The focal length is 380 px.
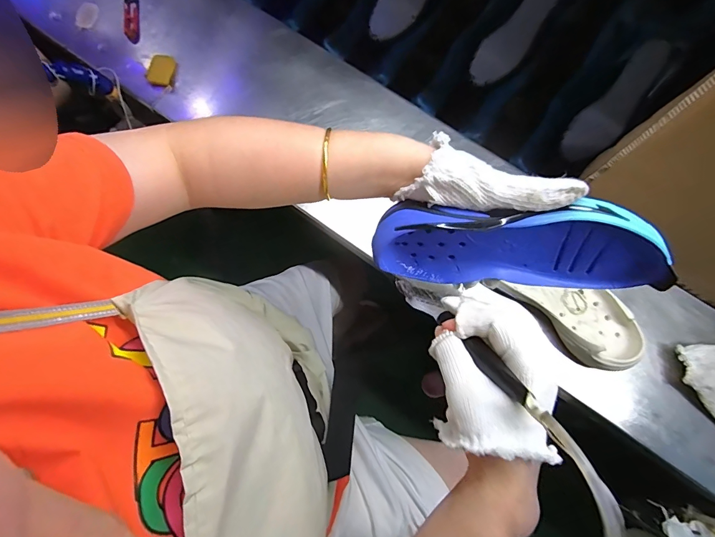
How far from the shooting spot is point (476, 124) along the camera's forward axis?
0.608 meters

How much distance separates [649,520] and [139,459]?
2.369ft

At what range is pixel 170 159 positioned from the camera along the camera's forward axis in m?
0.283

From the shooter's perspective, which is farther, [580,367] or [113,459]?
[580,367]

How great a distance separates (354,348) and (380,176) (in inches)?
36.73

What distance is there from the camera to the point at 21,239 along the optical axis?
0.181 meters

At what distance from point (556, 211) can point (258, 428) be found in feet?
0.850

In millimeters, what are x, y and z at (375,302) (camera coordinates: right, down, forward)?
(57, 106, 1182)

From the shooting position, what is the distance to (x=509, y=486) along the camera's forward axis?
0.244 meters

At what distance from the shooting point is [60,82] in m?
0.546

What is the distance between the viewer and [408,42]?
2.147 ft

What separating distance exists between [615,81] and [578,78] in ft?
0.211

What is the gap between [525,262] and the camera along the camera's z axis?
0.340 m

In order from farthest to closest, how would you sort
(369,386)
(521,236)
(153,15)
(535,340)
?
(369,386), (153,15), (535,340), (521,236)

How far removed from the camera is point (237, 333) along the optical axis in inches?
10.44

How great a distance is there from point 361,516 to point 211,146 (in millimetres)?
473

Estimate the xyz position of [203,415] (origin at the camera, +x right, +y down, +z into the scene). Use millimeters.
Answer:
(-81, 77, 198)

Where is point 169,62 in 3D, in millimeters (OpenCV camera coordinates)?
(-302, -330, 603)

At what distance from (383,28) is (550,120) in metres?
0.325

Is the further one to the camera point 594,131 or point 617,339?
point 594,131

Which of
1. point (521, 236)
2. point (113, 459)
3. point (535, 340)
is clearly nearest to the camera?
point (113, 459)

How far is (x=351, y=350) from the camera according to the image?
3.880ft

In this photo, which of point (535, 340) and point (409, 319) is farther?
point (409, 319)
